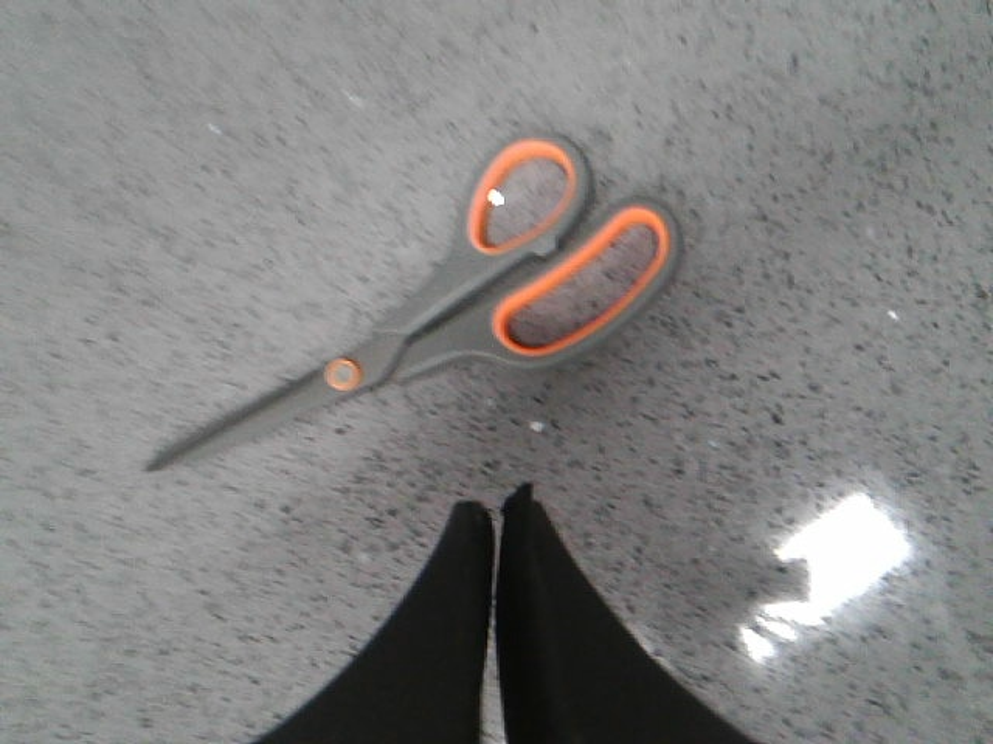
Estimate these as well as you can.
Input: Where does the scissors at (467, 307) sit laterally compared with the fingertips? Answer in millimeters. Reply in plain English.
Output: The horizontal offset in the image from the tool tip to the scissors at (467, 307) is 8 mm to the left.
Input: how far in front of the tool tip is the scissors at (467, 307), along the approach
Answer in millimeters. Reply in plain English.
Output: The remaining forward travel before the fingers are even with the scissors at (467, 307) is 148 mm.
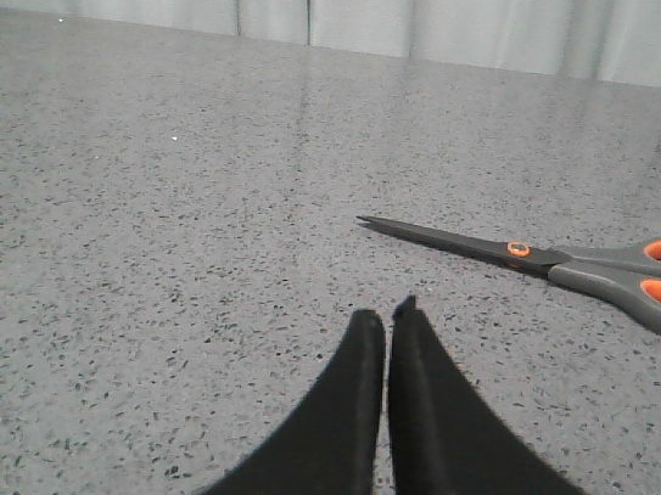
Input: Where does the whole scissors at (583, 275) sit laterally compared with the fingertips? Answer in millimeters. Reply in plain English.
Output: The horizontal offset in the image from the tool tip to the whole scissors at (583, 275) is 90 mm to the right.
Input: how far in front of the tool tip is the whole scissors at (583, 275), along the approach
Answer in millimeters. Reply in plain English.
Output: The remaining forward travel before the fingers are even with the whole scissors at (583, 275) is 143 mm.
